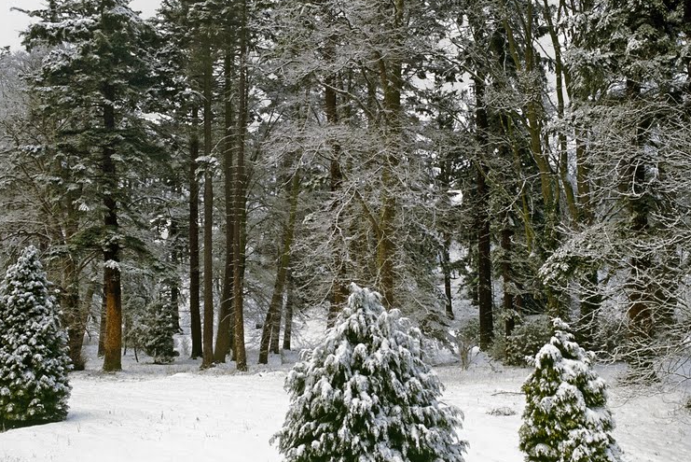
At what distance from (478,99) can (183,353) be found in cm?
2173

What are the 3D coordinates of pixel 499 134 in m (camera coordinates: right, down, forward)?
(4.82, -2.99, 17.64)

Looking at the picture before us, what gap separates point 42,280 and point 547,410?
396 inches

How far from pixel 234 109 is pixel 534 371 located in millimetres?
19148

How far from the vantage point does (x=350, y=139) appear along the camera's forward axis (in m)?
13.7

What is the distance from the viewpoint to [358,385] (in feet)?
17.4

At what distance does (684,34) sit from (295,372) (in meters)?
10.7

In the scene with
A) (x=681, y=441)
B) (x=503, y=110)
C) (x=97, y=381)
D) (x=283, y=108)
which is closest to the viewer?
(x=681, y=441)

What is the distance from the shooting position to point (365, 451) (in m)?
5.12

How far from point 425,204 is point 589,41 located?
5.29 metres

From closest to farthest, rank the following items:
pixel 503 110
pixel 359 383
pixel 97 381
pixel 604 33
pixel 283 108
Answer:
1. pixel 359 383
2. pixel 604 33
3. pixel 503 110
4. pixel 97 381
5. pixel 283 108

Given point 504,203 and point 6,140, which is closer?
point 504,203

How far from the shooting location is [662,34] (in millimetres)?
11339

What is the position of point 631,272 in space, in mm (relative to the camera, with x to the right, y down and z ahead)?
(5137, 734, 9869)

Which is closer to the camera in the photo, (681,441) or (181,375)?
(681,441)

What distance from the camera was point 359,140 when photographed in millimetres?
13642

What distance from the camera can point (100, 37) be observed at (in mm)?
20256

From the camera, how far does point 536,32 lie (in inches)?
608

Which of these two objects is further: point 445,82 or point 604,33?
point 445,82

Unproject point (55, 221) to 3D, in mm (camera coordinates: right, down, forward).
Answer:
(-10456, -307, 21267)

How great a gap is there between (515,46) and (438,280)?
941 centimetres

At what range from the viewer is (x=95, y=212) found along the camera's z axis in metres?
20.6

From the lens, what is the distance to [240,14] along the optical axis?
67.7 ft
